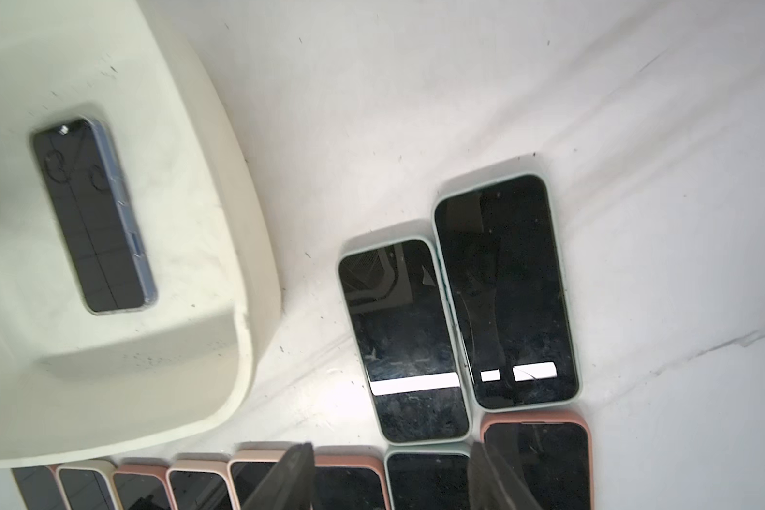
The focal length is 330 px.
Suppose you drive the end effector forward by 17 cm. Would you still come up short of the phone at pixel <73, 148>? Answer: Yes
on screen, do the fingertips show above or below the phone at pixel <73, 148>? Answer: Below
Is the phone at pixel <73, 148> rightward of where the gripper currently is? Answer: No
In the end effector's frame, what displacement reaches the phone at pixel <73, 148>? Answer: Left: 26.3 cm / up: 5.7 cm / forward: 21.6 cm
